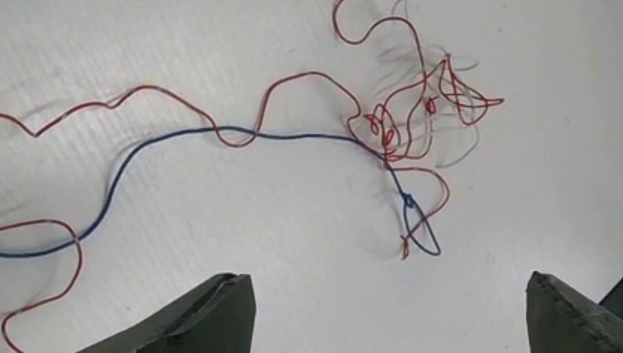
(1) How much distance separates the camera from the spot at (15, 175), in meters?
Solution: about 0.290 meters
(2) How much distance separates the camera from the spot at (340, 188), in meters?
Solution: about 0.378 meters
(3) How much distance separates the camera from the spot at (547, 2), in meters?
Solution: about 0.458 meters
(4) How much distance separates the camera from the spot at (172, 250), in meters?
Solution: about 0.328 meters
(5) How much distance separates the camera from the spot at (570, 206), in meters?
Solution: about 0.493 meters
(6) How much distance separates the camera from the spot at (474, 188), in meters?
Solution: about 0.436 meters
